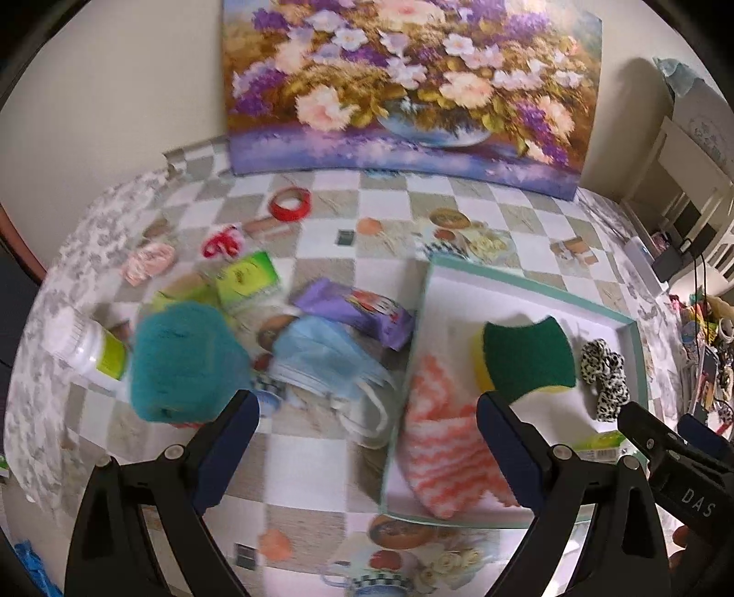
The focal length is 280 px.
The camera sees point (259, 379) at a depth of 23.3 cm.
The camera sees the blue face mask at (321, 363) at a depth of 21.4 cm.
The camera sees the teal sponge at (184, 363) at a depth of 14.8 cm.
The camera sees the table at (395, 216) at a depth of 33.0 cm.
